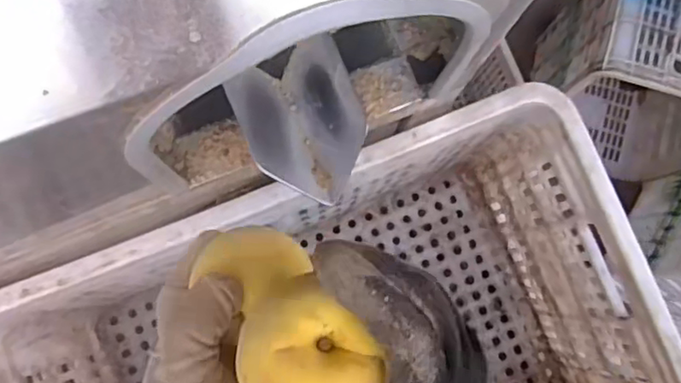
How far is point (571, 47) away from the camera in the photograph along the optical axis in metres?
1.34

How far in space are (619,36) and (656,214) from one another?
23.01 inches

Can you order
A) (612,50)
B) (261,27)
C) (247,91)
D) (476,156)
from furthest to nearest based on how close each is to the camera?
(612,50) → (476,156) → (247,91) → (261,27)

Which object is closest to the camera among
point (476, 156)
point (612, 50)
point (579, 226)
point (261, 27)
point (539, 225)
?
point (261, 27)

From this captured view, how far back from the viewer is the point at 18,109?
0.24 metres

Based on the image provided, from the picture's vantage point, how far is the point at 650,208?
5.038ft

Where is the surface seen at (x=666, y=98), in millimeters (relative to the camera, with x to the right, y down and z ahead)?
(841, -238, 1580)

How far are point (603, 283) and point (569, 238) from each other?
5.4 cm

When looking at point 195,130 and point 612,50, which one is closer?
point 195,130

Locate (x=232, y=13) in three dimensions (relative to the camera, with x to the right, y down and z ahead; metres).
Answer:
(-0.041, -0.068, 0.245)

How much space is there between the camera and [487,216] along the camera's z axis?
784 mm

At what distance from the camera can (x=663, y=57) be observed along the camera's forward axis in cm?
111.0

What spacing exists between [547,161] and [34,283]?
456 mm

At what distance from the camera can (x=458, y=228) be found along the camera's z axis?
0.79 metres

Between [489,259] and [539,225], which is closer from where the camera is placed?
[539,225]

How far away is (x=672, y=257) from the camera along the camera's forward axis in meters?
1.27

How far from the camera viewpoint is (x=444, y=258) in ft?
2.57

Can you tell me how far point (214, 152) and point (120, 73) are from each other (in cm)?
20.0

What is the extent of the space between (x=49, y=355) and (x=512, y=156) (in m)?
0.50

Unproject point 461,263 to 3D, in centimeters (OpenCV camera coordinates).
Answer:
(15.4, 9.1, 78.2)

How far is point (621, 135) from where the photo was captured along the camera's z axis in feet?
5.43

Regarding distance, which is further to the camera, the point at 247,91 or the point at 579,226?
the point at 579,226
